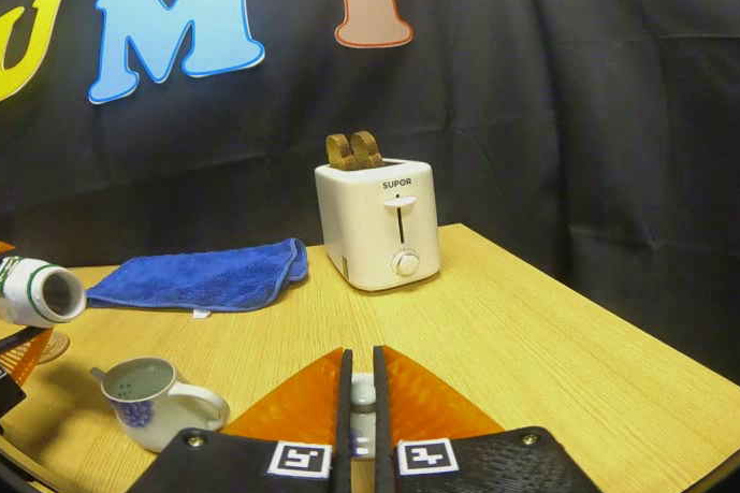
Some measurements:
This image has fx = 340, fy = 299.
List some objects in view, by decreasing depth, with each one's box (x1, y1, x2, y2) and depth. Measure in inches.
- blue towel: [87, 238, 308, 311]; 17.5 in
- white toaster: [315, 158, 440, 291]; 16.0 in
- white mug: [90, 358, 230, 452]; 6.8 in

